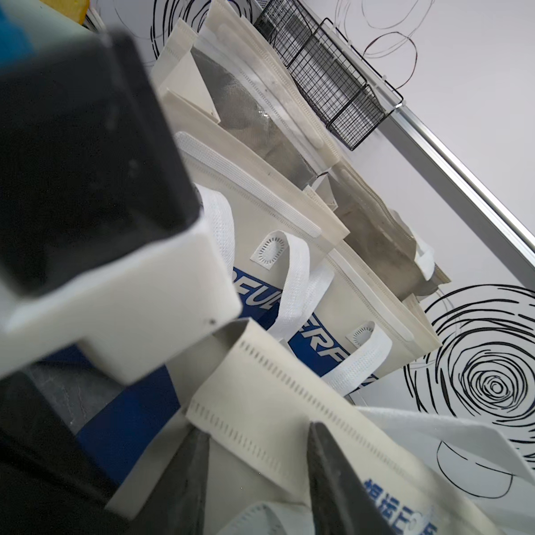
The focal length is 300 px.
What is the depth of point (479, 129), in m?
0.553
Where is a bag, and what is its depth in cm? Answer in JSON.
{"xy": [268, 116], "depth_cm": 29.8}
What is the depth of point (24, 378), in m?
0.089
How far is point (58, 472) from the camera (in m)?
0.084
